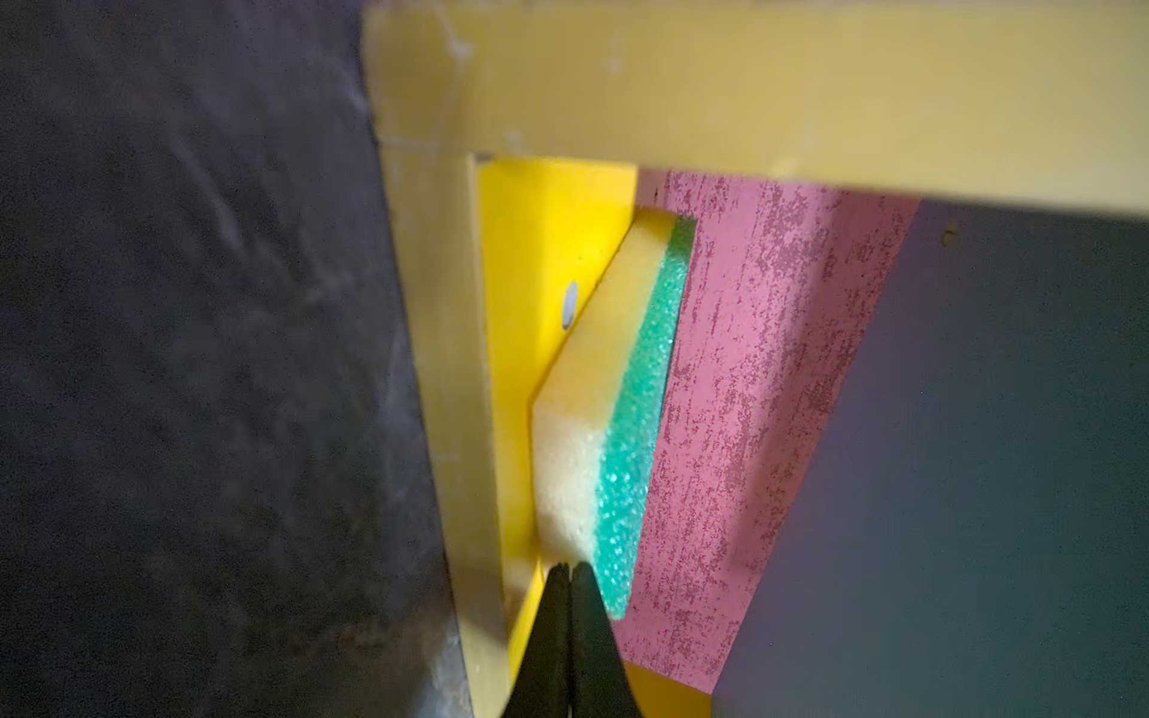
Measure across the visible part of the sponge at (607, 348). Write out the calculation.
True size ≈ 9.5 cm
Edge pixels: (570, 561), (629, 230)
Size in pixels = sqrt((629 - 570)^2 + (561 - 230)^2) = 336 px
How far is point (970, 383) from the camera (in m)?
0.138
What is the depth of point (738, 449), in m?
0.460
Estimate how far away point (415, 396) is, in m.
0.061
